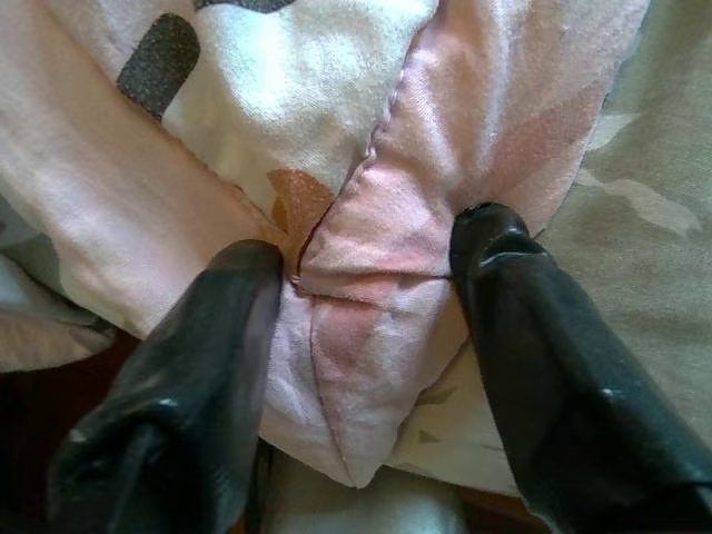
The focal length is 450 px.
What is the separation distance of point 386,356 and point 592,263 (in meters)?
0.05

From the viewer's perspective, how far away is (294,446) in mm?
109

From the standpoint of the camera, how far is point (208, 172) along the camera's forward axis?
0.10m

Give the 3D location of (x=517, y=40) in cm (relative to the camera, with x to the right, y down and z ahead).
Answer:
(2.9, -3.9, 7.8)

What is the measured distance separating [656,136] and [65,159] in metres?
0.13

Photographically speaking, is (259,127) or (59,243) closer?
(259,127)

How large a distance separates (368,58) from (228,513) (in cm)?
7.6

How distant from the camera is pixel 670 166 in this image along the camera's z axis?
3.45 inches

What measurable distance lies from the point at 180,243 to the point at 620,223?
0.322ft

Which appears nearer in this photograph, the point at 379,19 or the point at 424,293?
the point at 379,19

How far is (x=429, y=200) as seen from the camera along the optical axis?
8.9 centimetres

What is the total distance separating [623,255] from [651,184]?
15 mm

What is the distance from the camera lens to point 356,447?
0.11 meters

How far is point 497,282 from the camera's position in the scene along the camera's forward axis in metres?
0.08

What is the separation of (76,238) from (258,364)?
6.5 centimetres

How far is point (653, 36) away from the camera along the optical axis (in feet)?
0.27

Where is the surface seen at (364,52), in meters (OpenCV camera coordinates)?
(0.002, -0.036, 0.076)

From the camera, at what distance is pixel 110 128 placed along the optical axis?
103 mm

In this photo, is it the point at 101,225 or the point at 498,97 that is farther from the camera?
the point at 101,225

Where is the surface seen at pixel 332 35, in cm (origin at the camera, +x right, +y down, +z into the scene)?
(-0.3, -3.9, 7.5)

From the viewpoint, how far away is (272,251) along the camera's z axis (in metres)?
0.09
